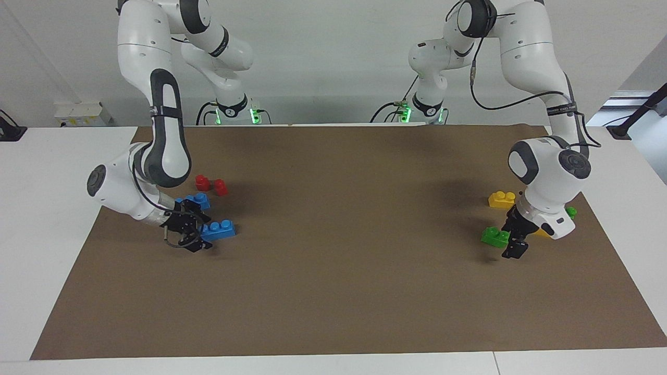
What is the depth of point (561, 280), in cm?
90.7
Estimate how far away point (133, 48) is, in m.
0.69
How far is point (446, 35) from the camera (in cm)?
102.4
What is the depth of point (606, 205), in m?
1.06
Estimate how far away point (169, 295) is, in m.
0.86
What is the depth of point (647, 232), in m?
1.01
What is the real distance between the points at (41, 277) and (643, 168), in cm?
198.6
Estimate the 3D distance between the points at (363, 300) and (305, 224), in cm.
28.4
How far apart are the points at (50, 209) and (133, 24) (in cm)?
69.7
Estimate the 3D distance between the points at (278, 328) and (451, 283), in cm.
48.6
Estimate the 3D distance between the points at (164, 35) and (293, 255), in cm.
64.1
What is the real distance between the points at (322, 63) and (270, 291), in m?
1.28
